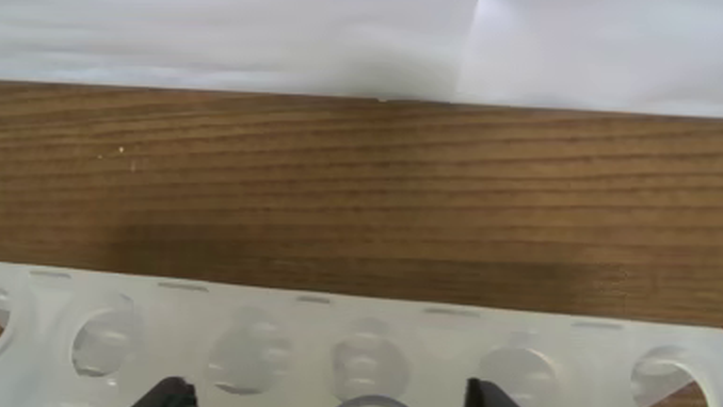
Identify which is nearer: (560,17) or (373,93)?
(560,17)

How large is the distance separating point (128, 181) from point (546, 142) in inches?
7.29

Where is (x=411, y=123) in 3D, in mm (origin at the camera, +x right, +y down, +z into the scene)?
(22, -36, 283)

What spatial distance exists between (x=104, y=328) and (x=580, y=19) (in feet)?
0.679

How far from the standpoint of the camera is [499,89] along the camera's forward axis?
0.280 metres

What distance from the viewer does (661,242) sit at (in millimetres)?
253

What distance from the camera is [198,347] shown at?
0.131 metres

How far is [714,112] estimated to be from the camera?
28.4 centimetres

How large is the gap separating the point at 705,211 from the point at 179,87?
0.781 feet

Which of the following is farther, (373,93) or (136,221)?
(373,93)

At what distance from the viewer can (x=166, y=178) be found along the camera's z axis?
0.267 m

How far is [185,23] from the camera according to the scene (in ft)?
0.854

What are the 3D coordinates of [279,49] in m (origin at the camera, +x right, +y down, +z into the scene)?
(-0.036, -0.066, 0.268)

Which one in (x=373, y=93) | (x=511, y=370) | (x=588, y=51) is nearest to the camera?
(x=511, y=370)

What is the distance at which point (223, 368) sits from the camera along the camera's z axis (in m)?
0.129

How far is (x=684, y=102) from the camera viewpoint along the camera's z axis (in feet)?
0.918

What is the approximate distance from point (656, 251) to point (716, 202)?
0.125 ft

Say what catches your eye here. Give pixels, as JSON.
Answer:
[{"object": "clear plastic rack", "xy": [290, 351]}]
